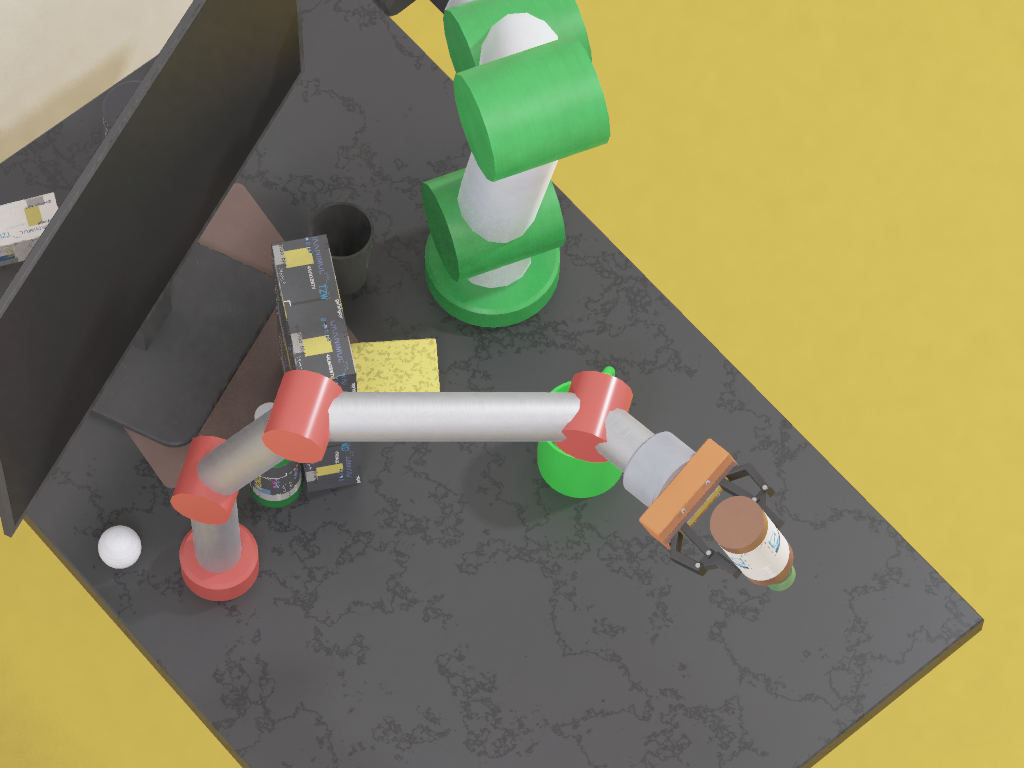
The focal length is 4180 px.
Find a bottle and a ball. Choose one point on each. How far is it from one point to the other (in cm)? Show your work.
Bottle: at (753, 542), depth ~ 371.3 cm
Ball: at (119, 547), depth ~ 412.2 cm
Offset in the image plane ~ 60.1 cm
Depth offset = 412.2 - 371.3 = 40.9 cm
Distance = sqrt(offset in the image plane**2 + depth offset**2) = sqrt(60.1**2 + 40.9**2) = 72.7 cm
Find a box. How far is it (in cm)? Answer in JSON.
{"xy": [315, 341], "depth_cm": 401.0}
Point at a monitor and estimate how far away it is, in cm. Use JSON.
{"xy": [139, 258], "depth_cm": 407.5}
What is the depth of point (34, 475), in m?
4.056
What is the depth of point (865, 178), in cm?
543.9
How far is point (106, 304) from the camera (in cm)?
403.9
